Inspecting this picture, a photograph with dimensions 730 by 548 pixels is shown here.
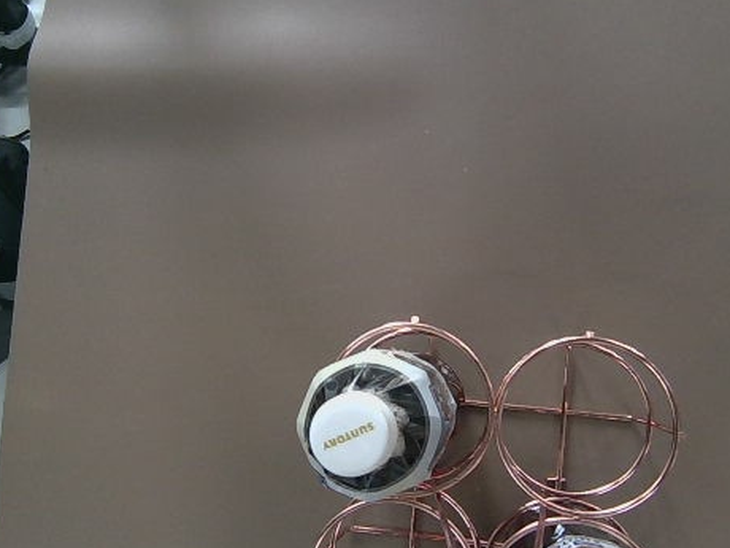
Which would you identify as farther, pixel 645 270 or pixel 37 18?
pixel 37 18

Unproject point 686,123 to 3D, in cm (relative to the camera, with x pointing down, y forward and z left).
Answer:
(-9.6, 46.9, -20.4)

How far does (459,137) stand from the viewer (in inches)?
19.41

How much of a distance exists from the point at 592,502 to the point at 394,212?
225mm

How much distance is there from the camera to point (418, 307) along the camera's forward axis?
1.585ft

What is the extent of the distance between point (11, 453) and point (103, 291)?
13.1 cm

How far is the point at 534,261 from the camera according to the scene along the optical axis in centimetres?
47.4

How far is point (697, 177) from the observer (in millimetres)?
464

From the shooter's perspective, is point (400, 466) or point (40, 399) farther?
point (40, 399)

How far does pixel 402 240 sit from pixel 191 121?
172mm

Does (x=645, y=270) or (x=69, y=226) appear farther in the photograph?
(x=69, y=226)

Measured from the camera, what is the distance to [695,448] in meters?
0.443

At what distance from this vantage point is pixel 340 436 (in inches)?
10.69

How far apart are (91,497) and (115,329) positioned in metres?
0.117

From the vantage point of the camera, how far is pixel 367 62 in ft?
1.675

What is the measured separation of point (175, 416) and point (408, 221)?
20.6 cm

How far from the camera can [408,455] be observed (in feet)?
0.974

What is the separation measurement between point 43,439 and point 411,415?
33.1cm

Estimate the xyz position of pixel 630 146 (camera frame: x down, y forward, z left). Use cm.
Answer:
(-8.1, 47.3, -17.0)

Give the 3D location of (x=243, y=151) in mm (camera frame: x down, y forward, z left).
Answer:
(-84, 518, 83)

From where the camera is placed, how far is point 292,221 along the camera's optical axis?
1.657 ft

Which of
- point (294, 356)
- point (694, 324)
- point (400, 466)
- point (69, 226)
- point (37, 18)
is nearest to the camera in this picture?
point (400, 466)

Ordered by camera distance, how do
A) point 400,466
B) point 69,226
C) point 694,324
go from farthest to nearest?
point 69,226 → point 694,324 → point 400,466
